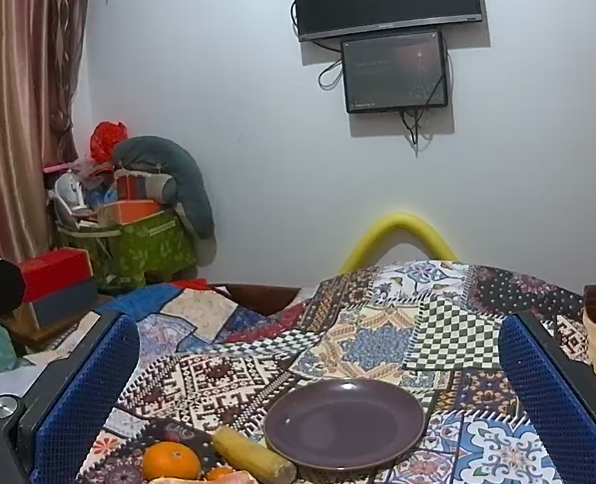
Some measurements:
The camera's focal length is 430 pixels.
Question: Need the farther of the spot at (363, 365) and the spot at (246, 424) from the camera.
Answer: the spot at (363, 365)

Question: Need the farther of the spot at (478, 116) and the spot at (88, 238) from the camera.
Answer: the spot at (88, 238)

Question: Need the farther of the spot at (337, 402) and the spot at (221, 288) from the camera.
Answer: the spot at (221, 288)

